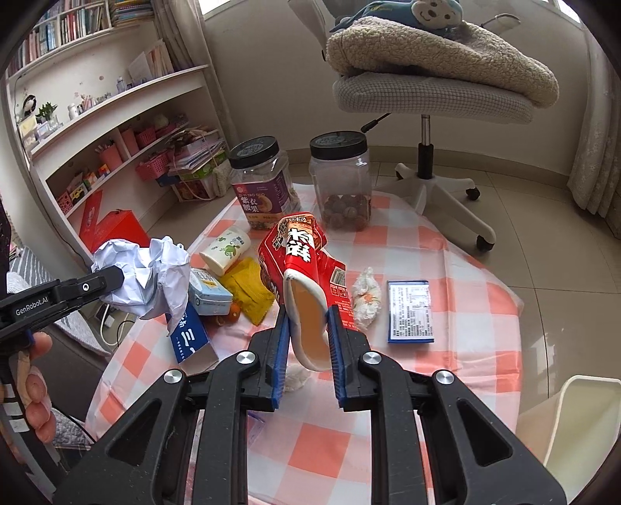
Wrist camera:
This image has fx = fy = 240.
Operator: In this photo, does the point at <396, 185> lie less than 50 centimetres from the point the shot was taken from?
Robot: no
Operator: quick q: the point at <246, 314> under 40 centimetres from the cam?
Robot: yes
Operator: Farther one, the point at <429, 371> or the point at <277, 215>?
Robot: the point at <277, 215>
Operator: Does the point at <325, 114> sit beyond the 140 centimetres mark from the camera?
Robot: no
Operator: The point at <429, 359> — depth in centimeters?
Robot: 23.8 centimetres
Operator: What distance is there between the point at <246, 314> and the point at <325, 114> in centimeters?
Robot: 111.0 centimetres
